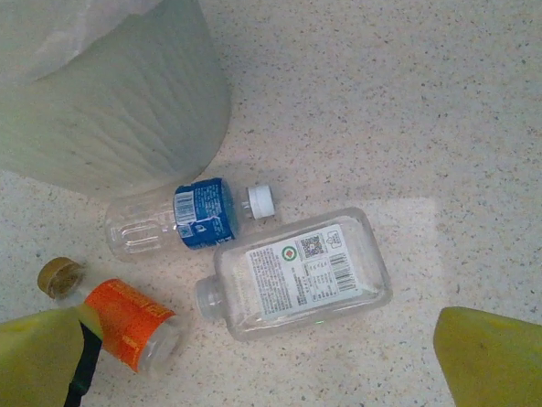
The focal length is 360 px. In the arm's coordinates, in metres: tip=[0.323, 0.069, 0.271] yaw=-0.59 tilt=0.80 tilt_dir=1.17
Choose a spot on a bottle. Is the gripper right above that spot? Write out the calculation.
Bottle: pixel (315, 271)
Spot straight below the gripper: (304, 316)
Error right in the image: about 0.011 m
Error up in the image: about 0.035 m
Image right, in the arm's axes = (cos(yaw), sin(yaw)) = (cos(-0.59), sin(-0.59)) = (0.831, -0.556)
Image up, in the arm's axes = (-sin(yaw), cos(yaw)) = (0.556, 0.831)
Move = error right * image right + error up * image up = 0.011 * (0.831, -0.556) + 0.035 * (0.556, 0.831) = (0.029, 0.023) m
New position = tip + move = (0.323, 0.069) + (0.029, 0.023) = (0.352, 0.092) m
Length of the move = sqrt(0.029^2 + 0.023^2) = 0.037 m
Lined up (within 0.02 m)? 0.037 >= 0.02, so no
